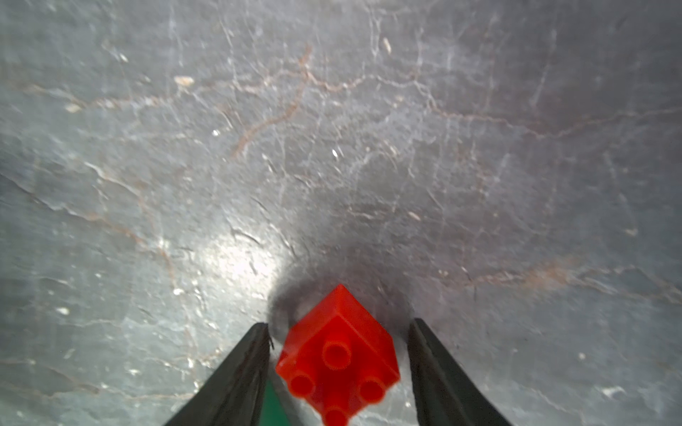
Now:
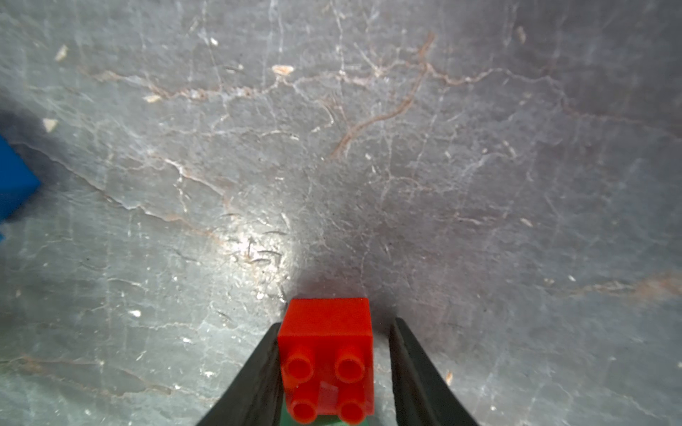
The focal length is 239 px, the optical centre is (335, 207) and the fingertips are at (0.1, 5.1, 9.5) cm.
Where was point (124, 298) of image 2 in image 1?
[52, 295]
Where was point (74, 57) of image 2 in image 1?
[5, 73]
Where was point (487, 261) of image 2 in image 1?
[383, 254]
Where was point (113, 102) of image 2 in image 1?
[38, 112]
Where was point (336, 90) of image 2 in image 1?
[231, 97]
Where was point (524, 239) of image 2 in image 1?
[414, 232]
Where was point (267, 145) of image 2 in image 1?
[174, 148]
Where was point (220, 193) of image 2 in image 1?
[136, 193]
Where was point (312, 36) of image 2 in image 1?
[206, 51]
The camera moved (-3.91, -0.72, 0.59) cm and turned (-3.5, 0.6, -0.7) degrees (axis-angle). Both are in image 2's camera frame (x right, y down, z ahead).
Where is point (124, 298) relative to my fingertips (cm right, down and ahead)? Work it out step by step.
Same point in image 1: (52, 295)
Lens distortion: small
Corrected for the turn = (52, 295) rotated by (3.5, -0.6, 0.7) degrees = (51, 276)
Shift in x = 51 - 124 = -73 px
Pixels from centre = 51 - 335 = -284 px
Depth = (focal length * move right - pixels from centre * move ahead) / shift = (239 * (-3.91) - (-284) * 0.59) / (-73) = (-934.49 - (-167.56)) / (-73) = -766.93 / (-73) = 10.5 cm
Right of the camera ~ -9.3 cm
Down from the camera ~ 3.7 cm
Offset = (right, down, depth) - fingertips = (-9.3, 3.7, 10.5) - (0.1, 5.1, 9.5) = (-9.4, -1.4, 1.0) cm
Between the fingers? no
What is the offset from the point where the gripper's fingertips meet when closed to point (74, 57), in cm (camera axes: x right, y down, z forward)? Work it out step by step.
Same point in image 1: (5, 73)
Lens distortion: small
Corrected for the turn = (5, 73) rotated by (3.5, -0.6, 0.7) degrees = (-13, 47)
Shift in x = -13 - 74 = -87 px
Pixels from centre = -13 - 335 = -348 px
Depth = (focal length * move right - pixels from centre * move ahead) / shift = (239 * (-3.91) - (-348) * 0.59) / (-87) = (-934.49 - (-205.32)) / (-87) = -729.17 / (-87) = 8.4 cm
Right of the camera ~ -9.2 cm
Down from the camera ~ -4.9 cm
Offset = (right, down, depth) - fingertips = (-9.2, -4.9, 8.4) - (0.1, 5.1, 9.5) = (-9.3, -10.0, -1.1) cm
Between the fingers? no
